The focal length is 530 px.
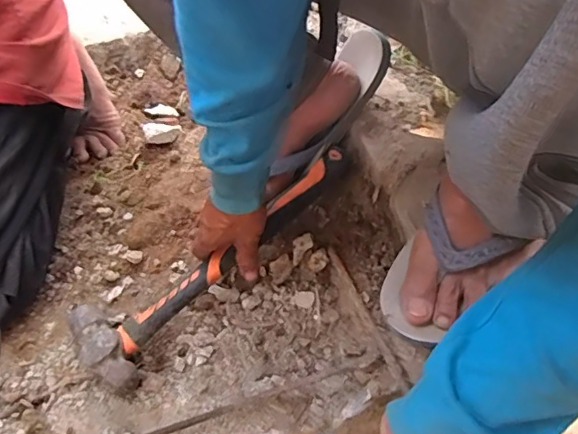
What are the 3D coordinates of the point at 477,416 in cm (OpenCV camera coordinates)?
(12.1, 12.8, 33.8)

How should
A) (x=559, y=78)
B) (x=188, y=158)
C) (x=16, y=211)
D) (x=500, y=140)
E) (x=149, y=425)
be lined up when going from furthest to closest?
(x=188, y=158) > (x=16, y=211) > (x=149, y=425) > (x=500, y=140) > (x=559, y=78)

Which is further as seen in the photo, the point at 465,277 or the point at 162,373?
the point at 162,373

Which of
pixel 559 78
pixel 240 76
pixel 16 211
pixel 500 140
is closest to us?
pixel 559 78

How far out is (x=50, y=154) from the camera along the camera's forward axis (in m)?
0.647

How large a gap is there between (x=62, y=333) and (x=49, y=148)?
22.4cm

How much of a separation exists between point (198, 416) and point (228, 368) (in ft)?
0.196

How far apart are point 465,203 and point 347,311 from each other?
19.3 centimetres

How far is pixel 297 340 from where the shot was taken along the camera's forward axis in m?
0.565

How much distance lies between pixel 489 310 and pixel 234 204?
0.792 feet

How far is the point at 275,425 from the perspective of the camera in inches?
19.85

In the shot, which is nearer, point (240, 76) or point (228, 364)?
point (240, 76)

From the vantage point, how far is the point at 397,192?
0.537m

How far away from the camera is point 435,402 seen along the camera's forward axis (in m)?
0.356

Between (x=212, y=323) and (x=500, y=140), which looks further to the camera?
(x=212, y=323)

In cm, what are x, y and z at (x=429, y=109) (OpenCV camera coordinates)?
(16.4, -12.5, 61.4)

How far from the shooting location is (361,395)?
1.711 ft

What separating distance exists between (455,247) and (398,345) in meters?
0.132

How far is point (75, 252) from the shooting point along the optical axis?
695mm

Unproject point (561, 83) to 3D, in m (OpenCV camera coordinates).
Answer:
(0.083, -0.041, 0.160)

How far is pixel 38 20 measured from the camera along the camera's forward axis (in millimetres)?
613

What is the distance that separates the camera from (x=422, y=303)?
405mm

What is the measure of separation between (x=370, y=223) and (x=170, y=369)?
0.884 feet
